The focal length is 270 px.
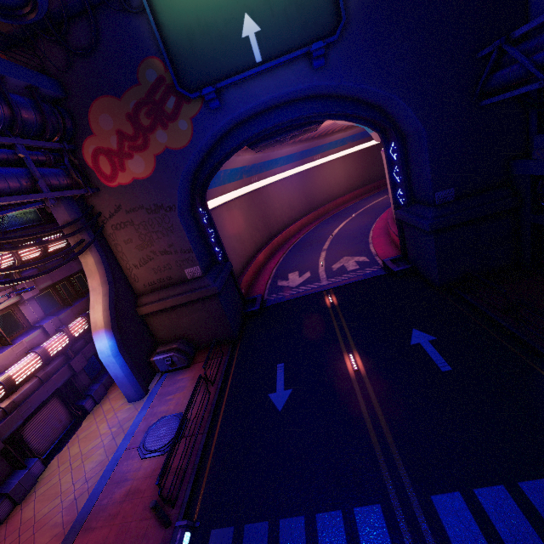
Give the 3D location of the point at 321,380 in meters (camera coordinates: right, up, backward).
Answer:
(2.22, -4.83, -12.12)

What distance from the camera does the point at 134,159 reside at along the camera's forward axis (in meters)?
14.1

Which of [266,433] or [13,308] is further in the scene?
[13,308]

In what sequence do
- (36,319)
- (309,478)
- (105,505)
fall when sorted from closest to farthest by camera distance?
(309,478)
(105,505)
(36,319)

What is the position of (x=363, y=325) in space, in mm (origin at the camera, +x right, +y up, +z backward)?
(4971, -2890, -14797)

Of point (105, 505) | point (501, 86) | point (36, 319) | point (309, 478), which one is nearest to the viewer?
point (309, 478)

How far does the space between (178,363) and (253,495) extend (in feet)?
29.1

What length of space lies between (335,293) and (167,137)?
1382 cm

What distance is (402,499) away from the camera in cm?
732

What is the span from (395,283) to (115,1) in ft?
66.6

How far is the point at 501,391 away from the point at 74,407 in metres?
19.5

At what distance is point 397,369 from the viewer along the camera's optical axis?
11.3 metres

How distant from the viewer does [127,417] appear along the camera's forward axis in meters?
13.7

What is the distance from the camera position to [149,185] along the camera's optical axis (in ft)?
47.5

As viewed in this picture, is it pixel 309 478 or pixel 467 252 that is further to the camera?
pixel 467 252

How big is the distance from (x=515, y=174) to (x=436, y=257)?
5.18 meters

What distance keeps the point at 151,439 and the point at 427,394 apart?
11.3 meters

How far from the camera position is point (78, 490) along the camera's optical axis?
34.8 feet

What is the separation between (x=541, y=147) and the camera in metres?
11.7

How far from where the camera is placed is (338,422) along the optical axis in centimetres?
1000

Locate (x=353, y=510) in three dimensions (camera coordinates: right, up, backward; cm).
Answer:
(222, -653, -745)

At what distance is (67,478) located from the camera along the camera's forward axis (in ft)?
37.3
